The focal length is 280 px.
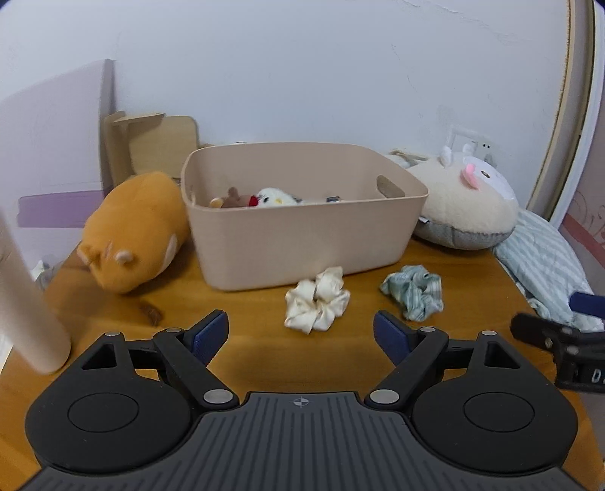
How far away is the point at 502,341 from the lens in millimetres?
79

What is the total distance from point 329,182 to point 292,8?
363 millimetres

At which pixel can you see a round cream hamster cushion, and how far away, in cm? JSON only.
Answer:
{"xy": [461, 204], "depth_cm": 35.9}

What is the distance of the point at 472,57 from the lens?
0.449m

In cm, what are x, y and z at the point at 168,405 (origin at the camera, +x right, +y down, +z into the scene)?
(-3.1, 3.7, 5.4)

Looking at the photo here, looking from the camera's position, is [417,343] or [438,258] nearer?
[417,343]

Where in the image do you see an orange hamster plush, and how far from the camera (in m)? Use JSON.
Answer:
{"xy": [132, 230], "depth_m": 0.257}

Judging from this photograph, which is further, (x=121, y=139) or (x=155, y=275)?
(x=121, y=139)

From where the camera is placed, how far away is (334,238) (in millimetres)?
298

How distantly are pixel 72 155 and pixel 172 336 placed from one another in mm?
625

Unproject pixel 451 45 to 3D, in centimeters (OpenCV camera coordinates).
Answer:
(33.0, -44.5, 43.8)

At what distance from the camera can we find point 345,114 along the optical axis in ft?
1.774

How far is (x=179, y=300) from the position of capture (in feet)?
0.983

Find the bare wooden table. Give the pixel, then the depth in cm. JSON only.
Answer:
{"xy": [257, 332], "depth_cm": 27.8}

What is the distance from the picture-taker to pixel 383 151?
0.593 m

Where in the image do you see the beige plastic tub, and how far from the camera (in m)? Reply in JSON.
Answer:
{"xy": [302, 234], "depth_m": 0.279}

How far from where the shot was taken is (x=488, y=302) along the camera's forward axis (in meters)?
0.338

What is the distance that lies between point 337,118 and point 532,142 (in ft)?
1.951

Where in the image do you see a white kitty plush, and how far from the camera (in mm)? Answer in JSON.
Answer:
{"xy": [273, 196], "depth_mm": 357}

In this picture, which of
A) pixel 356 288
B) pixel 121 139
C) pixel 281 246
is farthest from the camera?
pixel 121 139

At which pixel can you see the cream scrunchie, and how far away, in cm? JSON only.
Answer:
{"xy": [316, 300], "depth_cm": 29.1}

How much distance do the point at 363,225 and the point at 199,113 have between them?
440 millimetres

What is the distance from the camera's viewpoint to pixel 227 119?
532 mm
